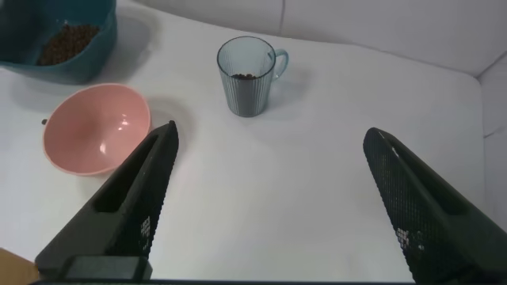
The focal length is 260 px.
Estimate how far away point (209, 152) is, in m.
0.424
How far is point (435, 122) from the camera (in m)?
0.456
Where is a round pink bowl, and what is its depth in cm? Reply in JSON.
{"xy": [97, 125], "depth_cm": 41.6}
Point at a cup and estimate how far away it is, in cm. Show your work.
Position in the image: (247, 55)
Edge pixels: (217, 59), (269, 87)
Size in pixels = √((269 - 217)² + (87 - 59)²) = 59 px
Real size ≈ 8.7 cm
Distance from the camera = focal length × real size / size in pixels = 260 × 8.7 / 59 = 38.3 cm
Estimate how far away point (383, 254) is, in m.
0.358
